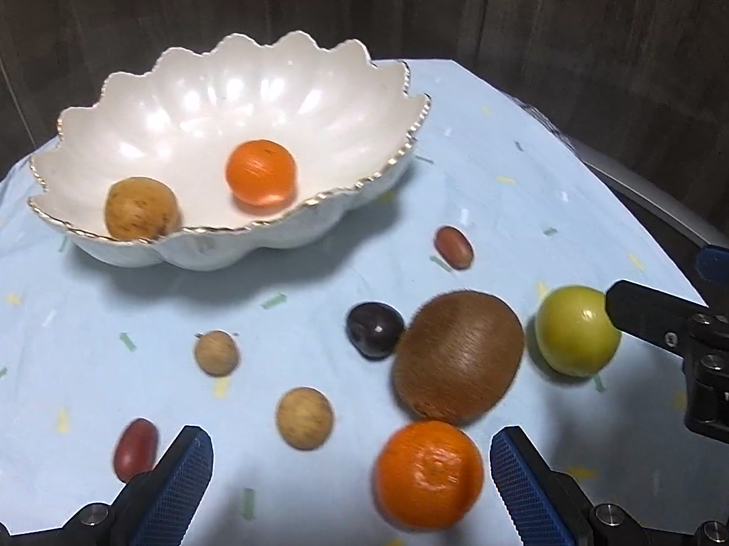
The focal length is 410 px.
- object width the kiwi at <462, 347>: 52mm
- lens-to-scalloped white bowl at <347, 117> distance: 313mm
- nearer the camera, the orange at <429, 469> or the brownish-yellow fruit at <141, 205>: the orange
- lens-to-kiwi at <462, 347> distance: 161mm
